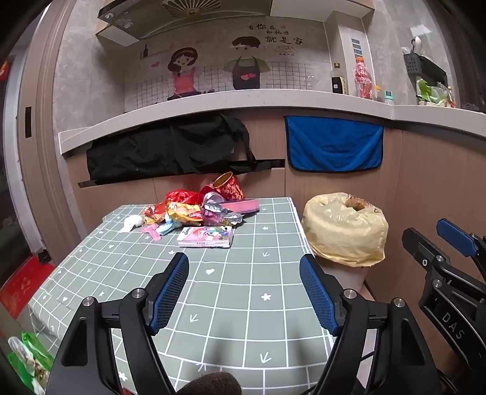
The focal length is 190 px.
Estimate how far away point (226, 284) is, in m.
0.278
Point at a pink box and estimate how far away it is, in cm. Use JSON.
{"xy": [243, 207], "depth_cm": 46.4}
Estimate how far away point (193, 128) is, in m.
0.508
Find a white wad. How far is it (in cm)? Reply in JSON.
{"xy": [132, 222], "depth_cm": 45.7}
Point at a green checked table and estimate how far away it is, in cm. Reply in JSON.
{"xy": [213, 289], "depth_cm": 27.0}
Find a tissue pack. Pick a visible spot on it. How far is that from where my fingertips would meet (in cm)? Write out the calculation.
Where the fingertips would meet: pixel (243, 254), depth: about 13.1 cm
Tissue pack: pixel (207, 237), depth: about 36.7 cm
Ahead = object depth - fingertip depth = 36.7 - 13.1 = 23.6 cm
Right of the fingertips: about -7.3 cm
Down from the fingertips: about 2.9 cm
Distance = sqrt(ahead^2 + right^2 + down^2) = sqrt(23.6^2 + (-7.3)^2 + 2.9^2) = 24.9 cm
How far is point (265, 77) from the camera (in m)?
0.907
